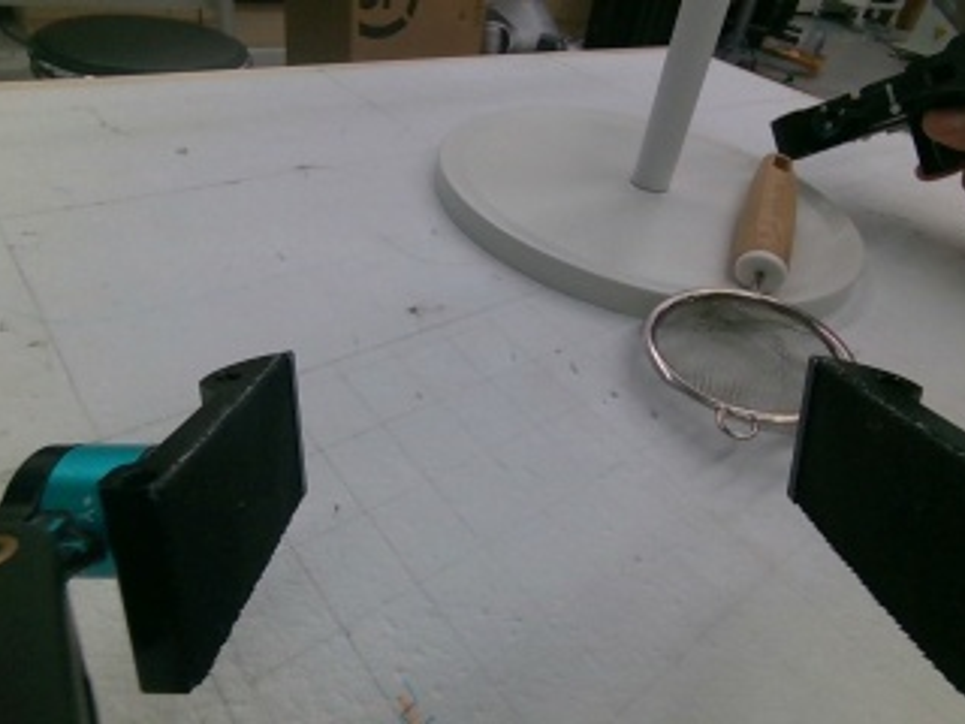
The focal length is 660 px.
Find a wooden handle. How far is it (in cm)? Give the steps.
Pixel: (767, 218)
Endpoints: (740, 218), (794, 226)
Size in pixels = sqrt((794 - 740)^2 + (226 - 218)^2) = 55 px
Real size: about 2.2 cm
Depth = focal length * real size / size in pixels = 660 * 2.2 / 55 = 26.4 cm
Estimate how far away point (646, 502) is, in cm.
17.9
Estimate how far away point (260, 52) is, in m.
2.276
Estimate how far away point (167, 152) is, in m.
0.302
